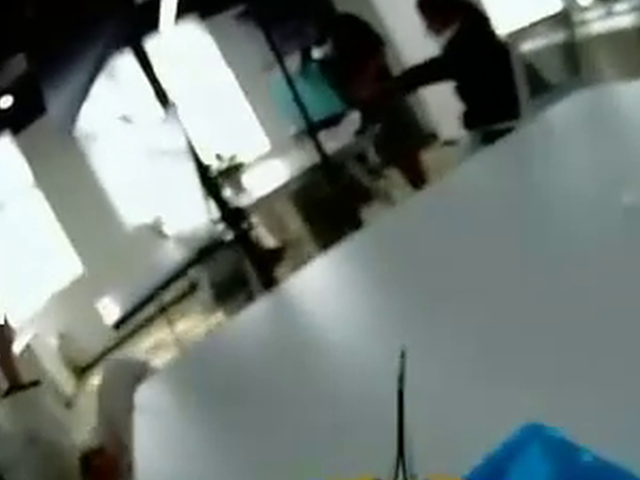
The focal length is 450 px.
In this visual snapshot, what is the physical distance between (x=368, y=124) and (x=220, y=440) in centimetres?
217.4

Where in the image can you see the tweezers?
[400,427]

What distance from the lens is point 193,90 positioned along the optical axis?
12.608 feet

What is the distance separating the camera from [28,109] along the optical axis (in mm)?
3383

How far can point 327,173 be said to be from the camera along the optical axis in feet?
6.50

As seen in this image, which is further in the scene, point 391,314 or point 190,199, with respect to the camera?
point 190,199

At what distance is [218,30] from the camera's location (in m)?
3.85

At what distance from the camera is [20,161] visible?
11.199ft

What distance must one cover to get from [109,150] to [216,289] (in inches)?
85.90

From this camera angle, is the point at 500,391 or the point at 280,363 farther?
the point at 280,363

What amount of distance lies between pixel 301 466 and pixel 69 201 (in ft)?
13.15

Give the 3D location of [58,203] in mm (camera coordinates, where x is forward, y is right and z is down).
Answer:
(3575, -2365, -335)

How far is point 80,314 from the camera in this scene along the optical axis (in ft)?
12.15

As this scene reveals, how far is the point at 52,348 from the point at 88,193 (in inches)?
56.76

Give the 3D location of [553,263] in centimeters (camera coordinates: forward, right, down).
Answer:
(39.6, 22.5, 2.2)

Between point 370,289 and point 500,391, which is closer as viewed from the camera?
point 500,391

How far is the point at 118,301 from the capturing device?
80.8 cm

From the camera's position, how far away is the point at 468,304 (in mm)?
415
